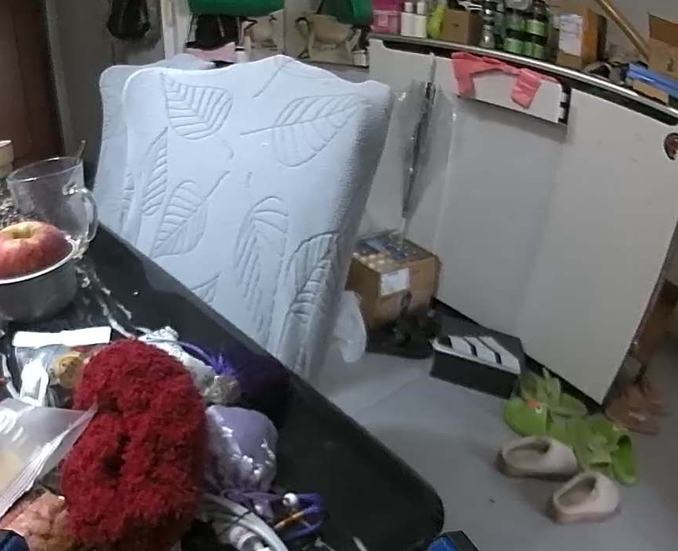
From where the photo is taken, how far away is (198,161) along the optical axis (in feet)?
2.02

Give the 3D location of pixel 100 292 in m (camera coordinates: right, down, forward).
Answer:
(-0.230, 0.010, 0.428)

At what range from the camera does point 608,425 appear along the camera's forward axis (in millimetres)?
1345

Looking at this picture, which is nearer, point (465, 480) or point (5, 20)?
point (465, 480)

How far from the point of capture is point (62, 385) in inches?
9.42

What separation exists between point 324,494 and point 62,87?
4.21 m

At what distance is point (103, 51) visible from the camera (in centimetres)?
288.0

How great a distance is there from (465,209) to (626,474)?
3.262 ft

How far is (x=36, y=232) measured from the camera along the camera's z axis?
36.9cm

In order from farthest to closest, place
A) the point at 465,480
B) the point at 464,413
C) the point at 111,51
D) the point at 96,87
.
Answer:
1. the point at 96,87
2. the point at 111,51
3. the point at 464,413
4. the point at 465,480

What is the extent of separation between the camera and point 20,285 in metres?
0.34

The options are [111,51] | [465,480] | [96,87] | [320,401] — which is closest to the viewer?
[320,401]

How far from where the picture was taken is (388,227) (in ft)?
6.21

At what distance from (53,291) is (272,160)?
28.5cm

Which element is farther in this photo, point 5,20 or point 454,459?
point 5,20

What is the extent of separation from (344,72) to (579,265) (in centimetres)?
154.6

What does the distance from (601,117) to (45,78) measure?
3.91 metres

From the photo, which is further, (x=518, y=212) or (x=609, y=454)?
(x=518, y=212)

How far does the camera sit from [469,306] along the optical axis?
1721 mm

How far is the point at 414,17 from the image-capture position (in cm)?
159.5

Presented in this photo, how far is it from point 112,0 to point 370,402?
2295 millimetres

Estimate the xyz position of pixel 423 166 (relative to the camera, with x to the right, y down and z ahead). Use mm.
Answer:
(314, -398, 1705)

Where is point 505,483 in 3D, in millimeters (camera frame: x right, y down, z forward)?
(478, 525, 1170)
